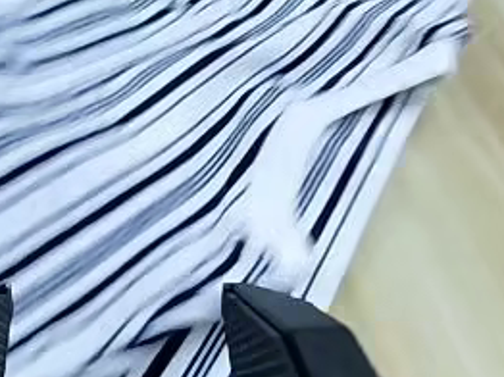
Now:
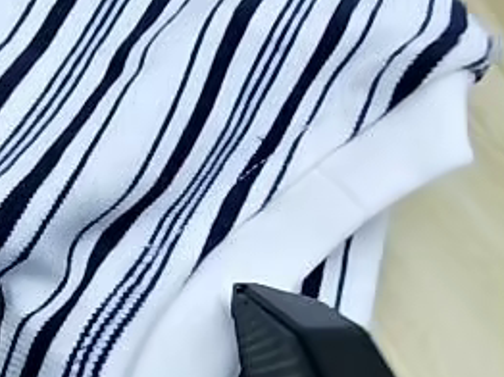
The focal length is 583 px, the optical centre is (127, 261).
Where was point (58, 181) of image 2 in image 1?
[209, 74]
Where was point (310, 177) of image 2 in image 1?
[344, 108]
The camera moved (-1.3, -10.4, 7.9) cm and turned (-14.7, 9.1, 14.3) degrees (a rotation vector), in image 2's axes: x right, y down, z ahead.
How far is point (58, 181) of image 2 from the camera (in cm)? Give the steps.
Same point in image 1: (209, 74)
Lens distortion: small
With the camera's turn undone = (209, 74) rotated by (14.7, -9.1, -14.3) degrees = (46, -113)
Shift in y = -113 - 181 = -294 px
Pixels from centre = -113 - 261 = -374 px
Depth = (focal length × move down - pixels from centre × move ahead) / shift = (583 × (-10.4) - (-374) × 7.9) / (-294) = (-6063.2 - (-2954.6)) / (-294) = -3108.6 / (-294) = 10.6 cm
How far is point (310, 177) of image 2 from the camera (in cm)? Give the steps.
Same point in image 1: (344, 108)
Lens distortion: small
With the camera's turn undone = (344, 108) rotated by (14.7, -9.1, -14.3) degrees = (197, -99)
Shift in y = -99 - 177 = -276 px
Pixels from centre = -99 - 261 = -360 px
Depth = (focal length × move down - pixels from centre × move ahead) / shift = (583 × (-10.4) - (-360) × 7.9) / (-276) = (-6063.2 - (-2844)) / (-276) = -3219.2 / (-276) = 11.7 cm
